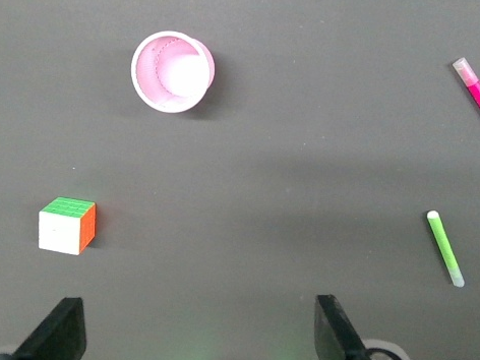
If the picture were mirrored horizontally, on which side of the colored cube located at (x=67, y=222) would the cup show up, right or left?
Left
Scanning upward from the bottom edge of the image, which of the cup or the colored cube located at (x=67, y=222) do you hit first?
The colored cube
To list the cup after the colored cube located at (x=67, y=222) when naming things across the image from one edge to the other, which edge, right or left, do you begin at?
Left
